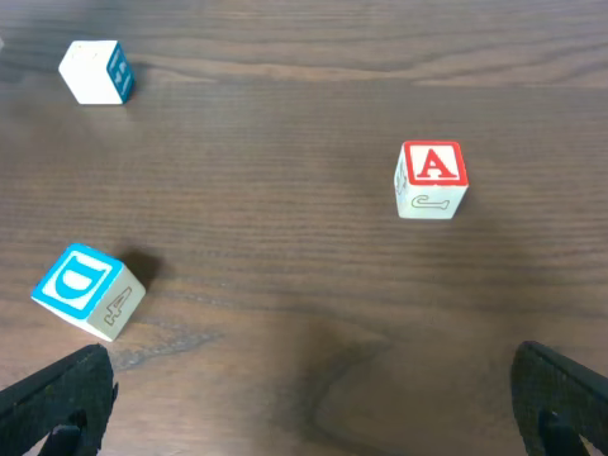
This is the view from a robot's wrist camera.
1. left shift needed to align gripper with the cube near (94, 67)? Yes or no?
Yes.
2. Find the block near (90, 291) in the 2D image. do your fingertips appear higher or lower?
Lower.
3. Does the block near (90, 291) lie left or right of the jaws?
Left.
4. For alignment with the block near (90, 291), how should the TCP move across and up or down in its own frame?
Left: 9.2 centimetres, then down: 2.6 centimetres.
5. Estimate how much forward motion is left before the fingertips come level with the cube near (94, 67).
19.7 centimetres.
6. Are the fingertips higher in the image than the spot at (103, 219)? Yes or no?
No.
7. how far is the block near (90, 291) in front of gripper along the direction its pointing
7.4 centimetres.
